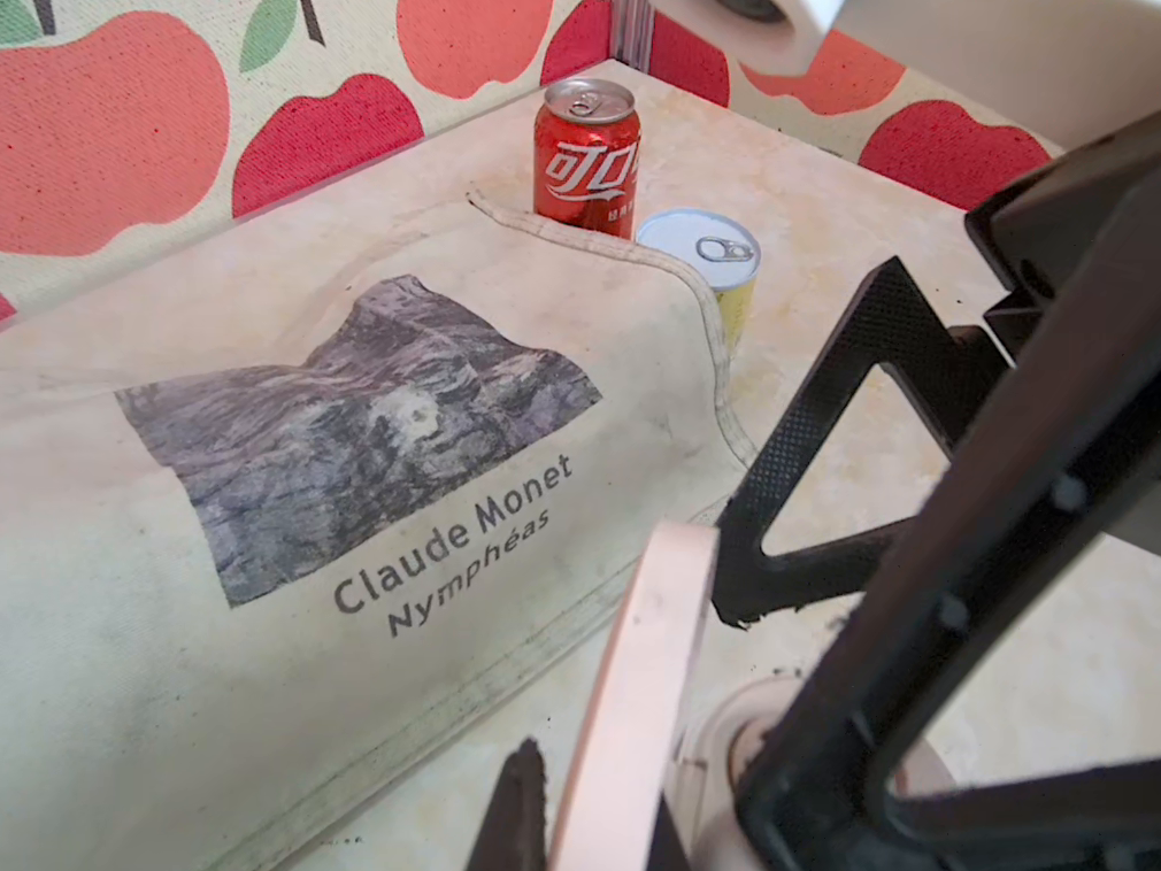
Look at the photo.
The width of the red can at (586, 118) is 6.0 cm.
